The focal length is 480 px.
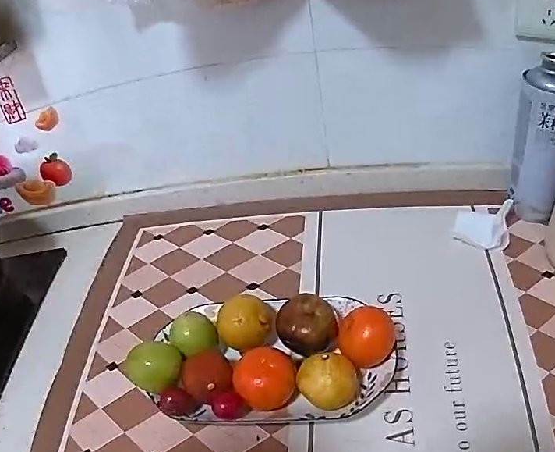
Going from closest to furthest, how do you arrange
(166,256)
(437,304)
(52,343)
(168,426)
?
1. (168,426)
2. (437,304)
3. (52,343)
4. (166,256)

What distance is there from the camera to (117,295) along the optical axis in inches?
25.79

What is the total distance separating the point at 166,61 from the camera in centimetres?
63.3

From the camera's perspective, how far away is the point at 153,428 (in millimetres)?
477

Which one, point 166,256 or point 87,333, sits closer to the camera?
point 87,333

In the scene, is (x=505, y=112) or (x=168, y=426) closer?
(x=168, y=426)

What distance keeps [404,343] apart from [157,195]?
0.46 meters

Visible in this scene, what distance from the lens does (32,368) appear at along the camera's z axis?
0.58m

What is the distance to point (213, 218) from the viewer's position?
75.2 centimetres

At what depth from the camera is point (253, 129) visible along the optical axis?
2.288 ft

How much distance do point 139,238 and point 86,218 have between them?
0.442 ft

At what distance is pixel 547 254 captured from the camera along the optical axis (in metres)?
0.57

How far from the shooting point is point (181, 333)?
49.5cm

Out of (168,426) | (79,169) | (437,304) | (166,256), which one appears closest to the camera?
(168,426)

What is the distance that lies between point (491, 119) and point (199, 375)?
0.53 meters

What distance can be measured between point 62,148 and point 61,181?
0.07 meters

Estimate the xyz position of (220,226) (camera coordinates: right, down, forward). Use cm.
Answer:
(-8.6, -0.1, 73.4)

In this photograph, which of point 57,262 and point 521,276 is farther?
point 57,262

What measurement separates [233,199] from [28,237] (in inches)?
16.22

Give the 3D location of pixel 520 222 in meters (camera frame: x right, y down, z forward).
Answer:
(0.350, -0.018, 0.640)

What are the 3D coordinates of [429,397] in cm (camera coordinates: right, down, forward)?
(15.6, 17.2, 45.0)

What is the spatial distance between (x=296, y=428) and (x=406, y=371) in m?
0.13

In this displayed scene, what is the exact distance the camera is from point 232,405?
437 mm
